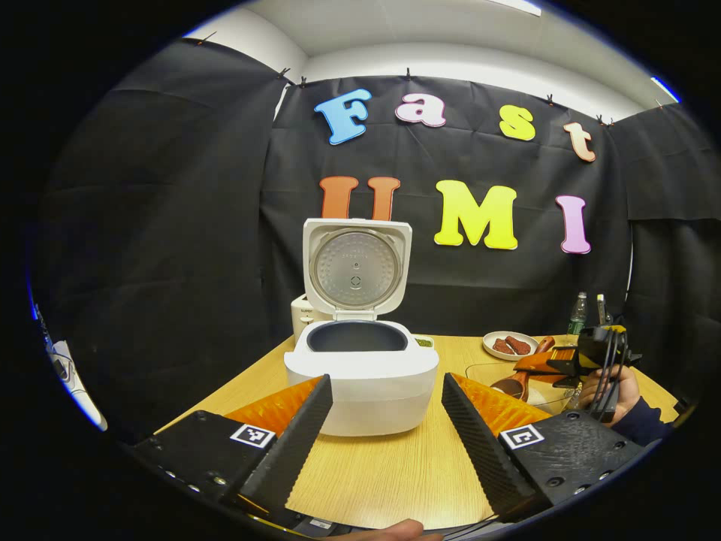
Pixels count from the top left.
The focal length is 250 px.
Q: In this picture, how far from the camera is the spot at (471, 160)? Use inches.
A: 29.8 inches.
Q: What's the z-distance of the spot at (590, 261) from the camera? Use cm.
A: 64.7 centimetres.
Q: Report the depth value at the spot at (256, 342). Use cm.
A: 84.8 centimetres.
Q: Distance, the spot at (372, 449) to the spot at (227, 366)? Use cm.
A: 69.6 centimetres.
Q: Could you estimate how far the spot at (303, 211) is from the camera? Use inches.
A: 34.0 inches.
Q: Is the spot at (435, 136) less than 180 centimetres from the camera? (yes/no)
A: Yes.
